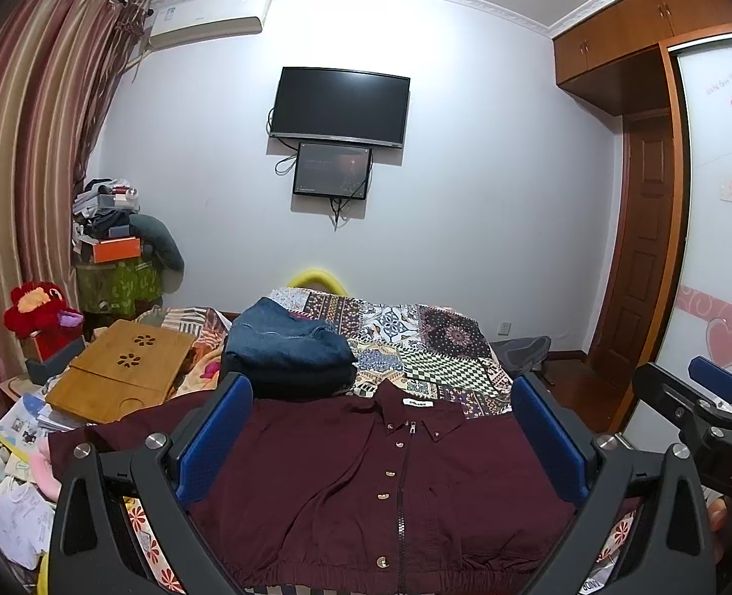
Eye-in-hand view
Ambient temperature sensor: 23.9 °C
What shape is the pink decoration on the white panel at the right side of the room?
A heart.
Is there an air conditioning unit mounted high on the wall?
Yes, at the upper left.
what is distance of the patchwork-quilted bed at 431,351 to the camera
0.90 m.
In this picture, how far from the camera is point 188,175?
1.52 m.
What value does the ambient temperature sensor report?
23.9 °C
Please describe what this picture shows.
The picture shows a cluttered bedroom in which a maroon garment is spread out in front of a robot's gripper arms, with folded clothes behind it and screens mounted on the far wall.
